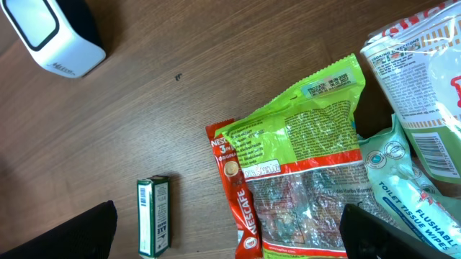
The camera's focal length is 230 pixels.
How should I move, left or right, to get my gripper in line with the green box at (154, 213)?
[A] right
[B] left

[B]

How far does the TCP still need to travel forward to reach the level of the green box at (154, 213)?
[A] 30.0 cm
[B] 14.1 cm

[B]

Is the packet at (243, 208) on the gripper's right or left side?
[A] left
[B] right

[B]

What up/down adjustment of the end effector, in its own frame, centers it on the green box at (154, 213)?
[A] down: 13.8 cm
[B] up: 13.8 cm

[A]

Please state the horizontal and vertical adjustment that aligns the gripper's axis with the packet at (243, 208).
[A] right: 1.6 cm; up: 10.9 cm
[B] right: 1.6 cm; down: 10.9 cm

[B]

